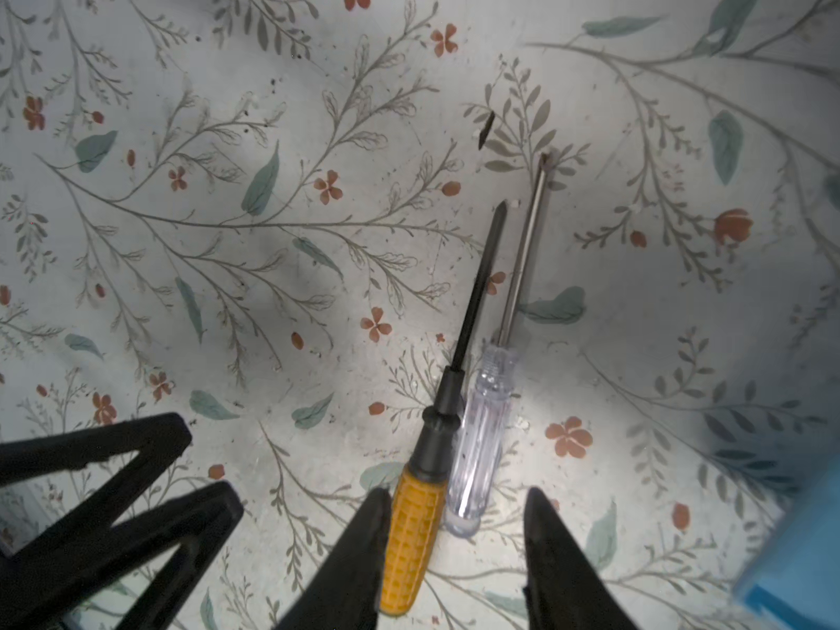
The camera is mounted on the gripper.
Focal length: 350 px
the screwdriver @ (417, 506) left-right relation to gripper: left
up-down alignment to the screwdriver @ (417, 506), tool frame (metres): 0.04 down
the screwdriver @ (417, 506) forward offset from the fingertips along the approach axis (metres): 0.03
